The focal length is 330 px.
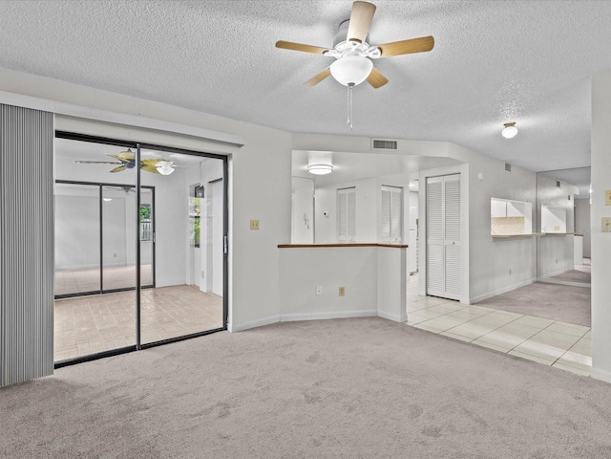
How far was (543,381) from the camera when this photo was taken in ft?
8.56

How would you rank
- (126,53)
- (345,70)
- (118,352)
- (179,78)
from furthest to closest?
(118,352) > (179,78) > (126,53) > (345,70)

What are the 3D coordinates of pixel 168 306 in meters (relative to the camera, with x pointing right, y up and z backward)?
(-1.92, -1.08, -4.68)

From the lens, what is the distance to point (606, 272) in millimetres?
2586

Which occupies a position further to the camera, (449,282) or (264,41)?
(449,282)

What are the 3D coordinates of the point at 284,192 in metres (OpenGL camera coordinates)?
(-0.27, 0.46, -4.16)

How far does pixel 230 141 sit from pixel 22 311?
2.34 m

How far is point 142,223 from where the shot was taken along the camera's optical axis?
3.99 metres

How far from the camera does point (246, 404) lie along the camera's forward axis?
2.25 m

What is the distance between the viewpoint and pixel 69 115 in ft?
8.86

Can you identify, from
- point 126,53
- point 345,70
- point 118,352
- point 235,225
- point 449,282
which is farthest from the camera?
point 449,282

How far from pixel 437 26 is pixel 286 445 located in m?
2.53

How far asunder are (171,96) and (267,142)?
1.26 metres

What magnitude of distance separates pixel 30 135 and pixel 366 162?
4.00m

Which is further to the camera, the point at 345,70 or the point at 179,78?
the point at 179,78

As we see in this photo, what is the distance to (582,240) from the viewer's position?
571cm

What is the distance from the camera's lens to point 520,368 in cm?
283

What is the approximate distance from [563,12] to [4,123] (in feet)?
12.1

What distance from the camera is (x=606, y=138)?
258cm

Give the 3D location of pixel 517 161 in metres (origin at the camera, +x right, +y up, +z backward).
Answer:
(3.85, 1.24, -6.07)

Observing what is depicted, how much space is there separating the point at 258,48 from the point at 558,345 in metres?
3.94

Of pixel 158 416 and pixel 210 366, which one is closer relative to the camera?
pixel 158 416

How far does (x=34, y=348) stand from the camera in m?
2.62
